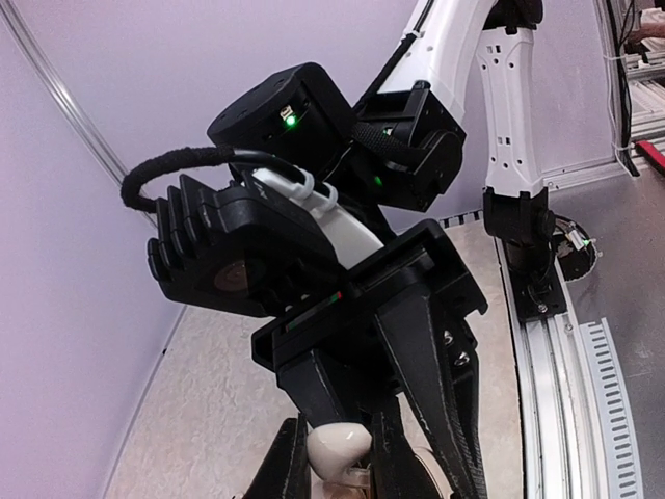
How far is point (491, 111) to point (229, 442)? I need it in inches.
23.2 inches.
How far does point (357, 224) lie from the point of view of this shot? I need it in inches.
5.7 inches.
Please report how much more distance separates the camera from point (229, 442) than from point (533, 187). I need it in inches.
5.3 inches.
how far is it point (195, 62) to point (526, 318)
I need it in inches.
26.6 inches.
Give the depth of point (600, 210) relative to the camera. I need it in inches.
19.3 inches.
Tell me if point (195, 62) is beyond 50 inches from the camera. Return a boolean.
False
